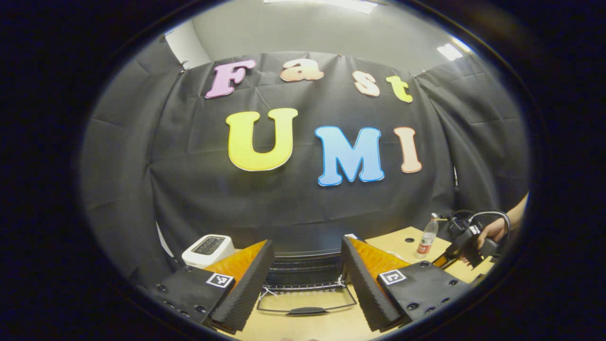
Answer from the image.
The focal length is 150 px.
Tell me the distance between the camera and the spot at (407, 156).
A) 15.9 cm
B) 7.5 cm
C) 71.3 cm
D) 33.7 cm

C

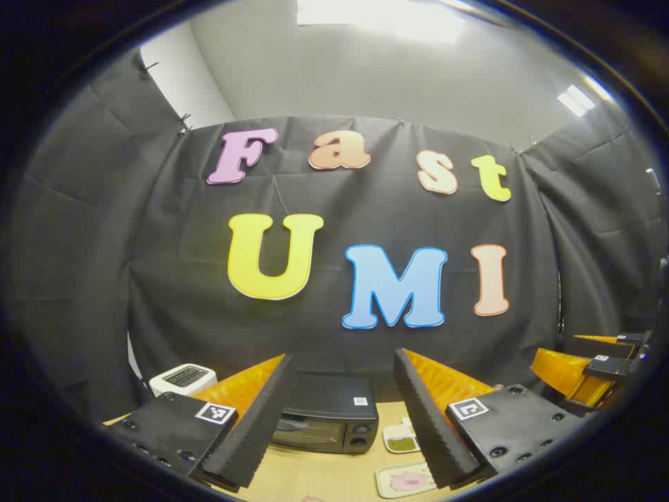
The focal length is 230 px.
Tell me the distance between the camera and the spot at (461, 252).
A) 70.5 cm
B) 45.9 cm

A

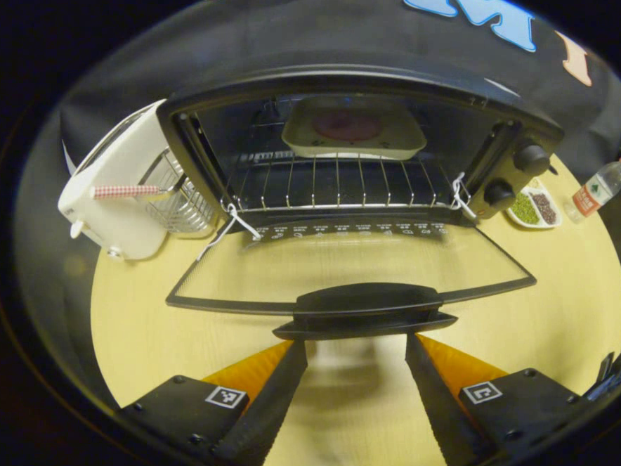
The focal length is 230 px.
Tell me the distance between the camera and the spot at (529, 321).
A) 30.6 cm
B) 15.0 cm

B

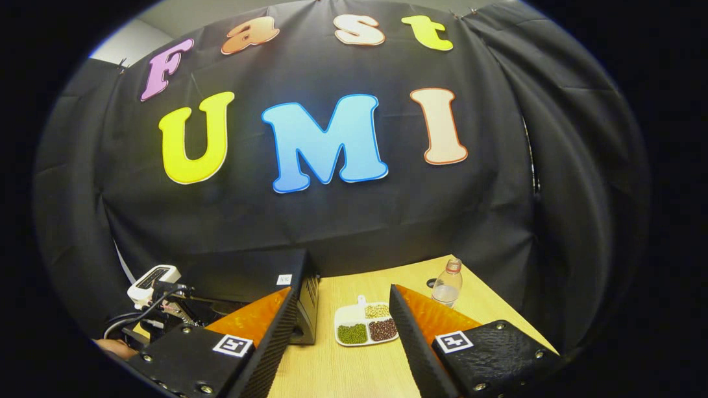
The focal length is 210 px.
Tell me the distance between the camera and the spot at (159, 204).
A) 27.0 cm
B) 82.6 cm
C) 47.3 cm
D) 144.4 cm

C

